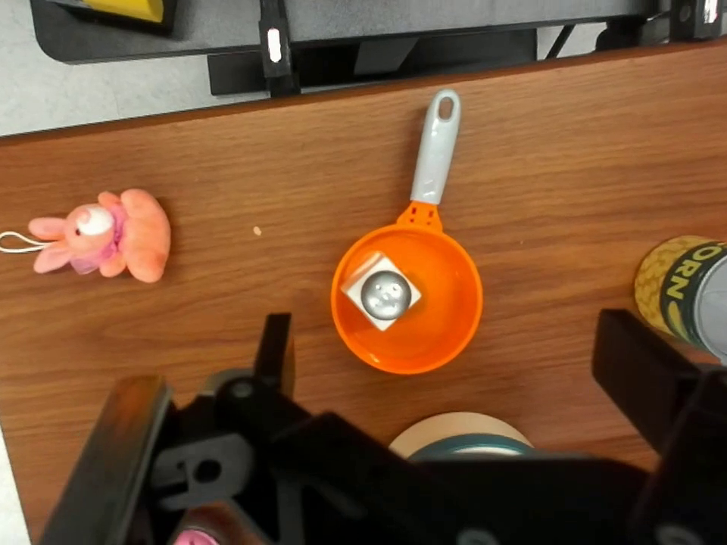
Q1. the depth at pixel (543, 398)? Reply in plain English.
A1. I'd say 37.6 cm.

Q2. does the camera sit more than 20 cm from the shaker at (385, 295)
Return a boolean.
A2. true

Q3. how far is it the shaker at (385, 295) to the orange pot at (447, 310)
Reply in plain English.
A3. 8.7 cm

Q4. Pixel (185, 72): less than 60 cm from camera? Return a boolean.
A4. false

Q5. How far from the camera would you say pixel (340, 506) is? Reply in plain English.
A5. 8.2 cm or so.

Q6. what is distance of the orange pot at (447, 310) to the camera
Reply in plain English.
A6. Maybe 34.9 cm.

